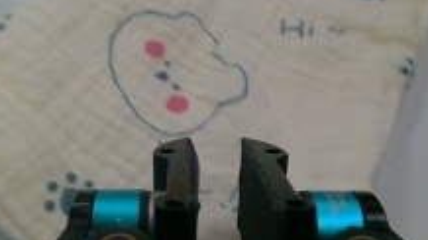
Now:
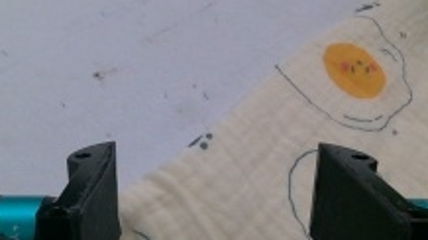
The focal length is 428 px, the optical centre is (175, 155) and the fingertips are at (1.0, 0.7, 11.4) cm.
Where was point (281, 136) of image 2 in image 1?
[100, 1]
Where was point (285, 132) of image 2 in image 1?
out of view
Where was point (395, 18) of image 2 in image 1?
out of view
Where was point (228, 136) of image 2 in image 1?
[32, 9]
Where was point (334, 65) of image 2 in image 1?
out of view
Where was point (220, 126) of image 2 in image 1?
[26, 3]
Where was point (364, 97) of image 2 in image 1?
out of view
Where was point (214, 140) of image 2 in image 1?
[16, 17]
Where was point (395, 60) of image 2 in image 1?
out of view
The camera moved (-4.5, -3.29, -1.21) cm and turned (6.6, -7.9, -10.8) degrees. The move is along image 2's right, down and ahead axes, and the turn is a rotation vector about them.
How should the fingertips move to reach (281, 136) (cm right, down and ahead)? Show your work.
In image 1: (100, 1)
Lens distortion: small
Without the rotation = (100, 1) rotated by (-6.6, 7.9, 10.8) degrees = (185, 50)
Parallax in x = 185 - 281 = -96 px
Pixels from centre = 185 - 175 = 10 px
Depth = (focal length * move right - pixels from centre * move ahead) / parallax = (428 * (-4.5) - 10 * (-1.21)) / (-96) = (-1926 - (-12.1)) / (-96) = -1913.9 / (-96) = 19.9 cm
Right of the camera = (x - centre x) * depth / focal length = (281 - 175) * 19.9 / 428 = 4.9 cm
Down from the camera = (y - centre y) * depth / focal length = (136 - 155) * 19.9 / 428 = -0.9 cm
From the fingertips = (right, down, depth) - fingertips = (4.9, -0.9, 19.9) - (1.0, 0.7, 11.4) = (3.9, -1.6, 8.5) cm
Between the fingers? no
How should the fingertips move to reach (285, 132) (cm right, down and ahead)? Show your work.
In image 1: out of view, so can't triangulate
Depth: about 20.0 cm
Right of the camera = (x - centre x) * depth / focal length = (285 - 175) * 20.0 / 428 = 5.1 cm
Down from the camera = (y - centre y) * depth / focal length = (132 - 155) * 20.0 / 428 = -1.1 cm
From the fingertips = (right, down, depth) - fingertips = (5.1, -1.1, 20.0) - (1.0, 0.7, 11.4) = (4.1, -1.8, 8.6) cm
Between the fingers? no
